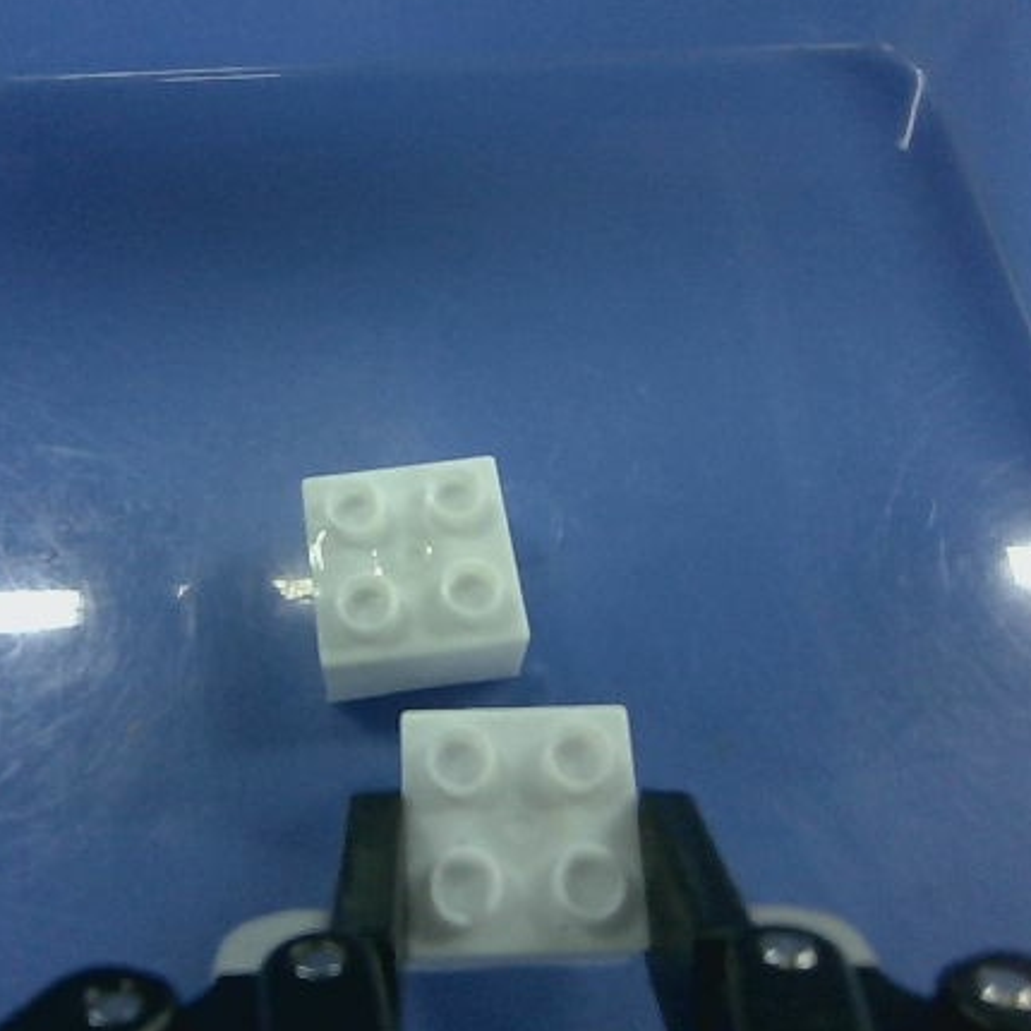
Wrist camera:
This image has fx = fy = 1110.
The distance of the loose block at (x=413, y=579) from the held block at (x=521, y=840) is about 4.3 cm.
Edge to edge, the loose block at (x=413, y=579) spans 3.1 cm.
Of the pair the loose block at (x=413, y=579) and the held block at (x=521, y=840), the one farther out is the loose block.
